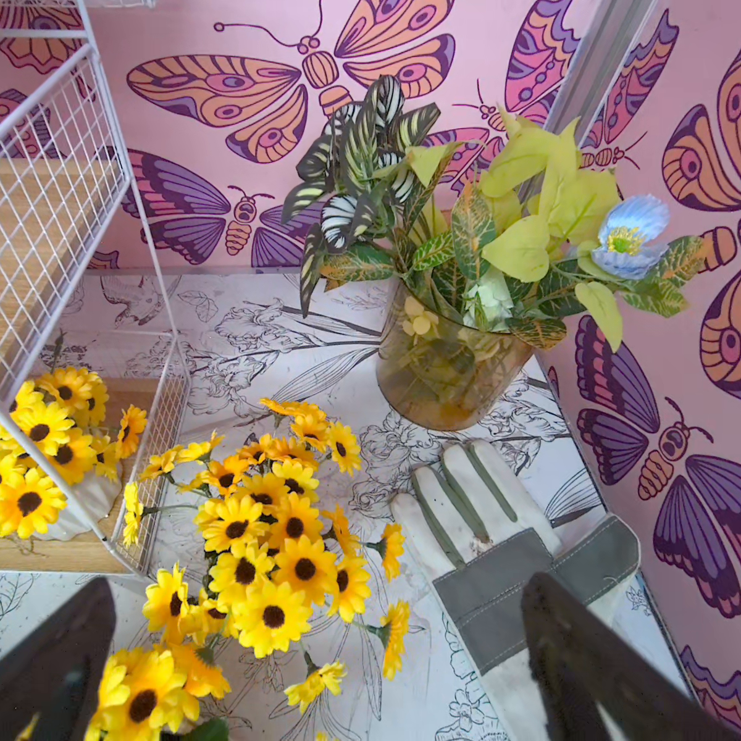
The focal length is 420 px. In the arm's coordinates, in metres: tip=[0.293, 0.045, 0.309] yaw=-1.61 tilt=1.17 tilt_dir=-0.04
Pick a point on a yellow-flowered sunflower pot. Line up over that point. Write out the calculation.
Yellow-flowered sunflower pot: at (268, 545)
Where the gripper would land: (315, 688)
Error right in the picture ~ -0.030 m
Error up in the picture ~ 0.062 m
Picture right, in the arm's axes = (cos(yaw), sin(yaw)) = (cos(-1.61), sin(-1.61)) = (-0.039, -0.999)
Picture up, in the arm's axes = (-sin(yaw), cos(yaw)) = (0.999, -0.039)
Move = error right * picture right + error up * picture up = -0.030 * (-0.039, -0.999) + 0.062 * (0.999, -0.039) = (0.063, 0.028) m
New position = tip + move = (0.293, 0.045) + (0.063, 0.028) = (0.356, 0.073) m
Distance to move = sqrt(0.063**2 + 0.028**2) = 0.069 m
Lined up before the move (within 0.02 m)? 0.069 >= 0.02, so no
